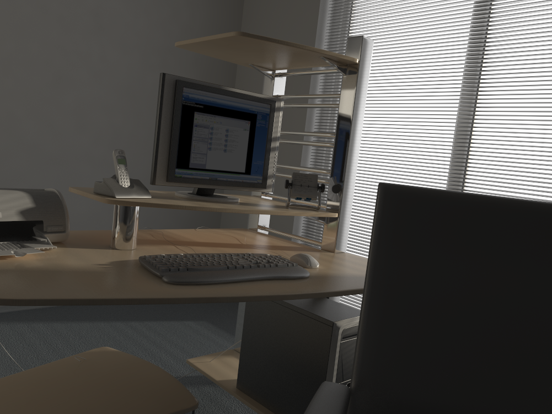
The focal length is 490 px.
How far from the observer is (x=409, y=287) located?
82cm

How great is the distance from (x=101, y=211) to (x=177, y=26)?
1.37m

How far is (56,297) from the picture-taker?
101 cm

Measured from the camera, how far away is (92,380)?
1600mm

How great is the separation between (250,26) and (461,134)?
74.7 inches

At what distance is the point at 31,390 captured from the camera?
1493 millimetres

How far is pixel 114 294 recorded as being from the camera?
107 centimetres

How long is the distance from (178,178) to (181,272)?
1.69ft

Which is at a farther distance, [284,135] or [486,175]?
[284,135]

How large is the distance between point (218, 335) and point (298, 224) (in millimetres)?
918

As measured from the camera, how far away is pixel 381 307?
2.69 ft

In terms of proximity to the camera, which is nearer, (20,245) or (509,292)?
(509,292)

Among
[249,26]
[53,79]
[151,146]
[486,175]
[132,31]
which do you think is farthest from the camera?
[249,26]

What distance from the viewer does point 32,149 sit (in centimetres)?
286

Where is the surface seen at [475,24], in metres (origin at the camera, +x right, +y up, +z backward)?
(1.01, 0.93, -2.50)

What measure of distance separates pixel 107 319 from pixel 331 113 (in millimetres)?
1880

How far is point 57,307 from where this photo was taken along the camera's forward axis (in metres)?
3.04

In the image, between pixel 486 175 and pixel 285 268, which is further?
pixel 486 175

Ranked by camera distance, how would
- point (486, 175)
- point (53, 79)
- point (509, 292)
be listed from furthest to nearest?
point (53, 79) → point (486, 175) → point (509, 292)

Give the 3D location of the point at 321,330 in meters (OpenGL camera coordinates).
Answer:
(0.15, -0.42, -1.65)

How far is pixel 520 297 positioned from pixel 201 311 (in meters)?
2.72

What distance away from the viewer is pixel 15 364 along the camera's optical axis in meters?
2.24

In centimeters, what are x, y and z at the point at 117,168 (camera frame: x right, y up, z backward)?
(-52, 13, -159)
